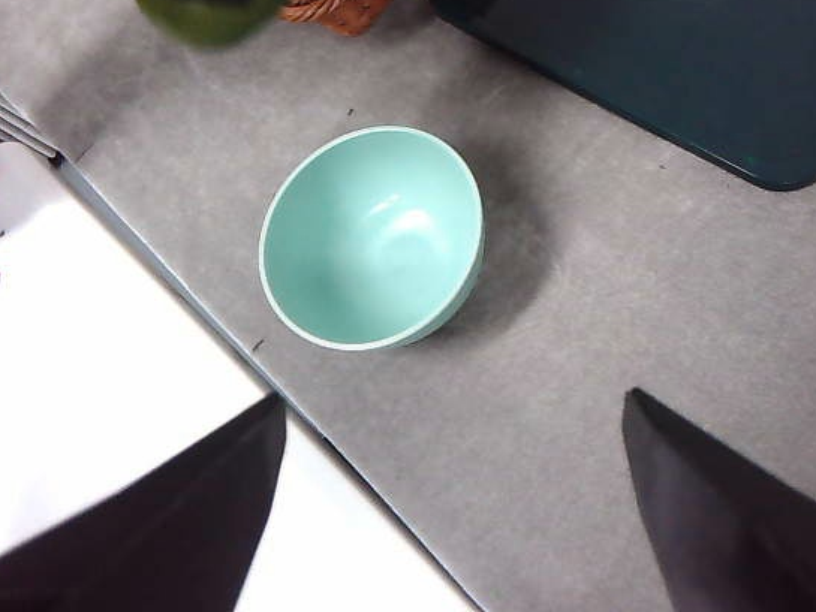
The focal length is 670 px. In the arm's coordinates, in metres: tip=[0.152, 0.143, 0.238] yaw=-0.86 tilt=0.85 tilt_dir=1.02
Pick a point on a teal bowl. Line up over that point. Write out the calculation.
Teal bowl: pixel (373, 231)
Spot straight below the gripper: (607, 504)
Error right in the picture ~ -0.118 m
Error up in the picture ~ 0.149 m
Picture right, in the arm's axes = (cos(yaw), sin(yaw)) = (cos(-0.86), sin(-0.86)) = (0.652, -0.758)
Picture up, in the arm's axes = (-sin(yaw), cos(yaw)) = (0.758, 0.652)
Move = error right * picture right + error up * picture up = -0.118 * (0.652, -0.758) + 0.149 * (0.758, 0.652) = (0.036, 0.187) m
Target = tip + move = (0.152, 0.143) + (0.036, 0.187) = (0.188, 0.330) m
Length of the move = sqrt(0.036**2 + 0.187**2) = 0.190 m
Lined up already (within 0.02 m)? 0.190 >= 0.02, so no
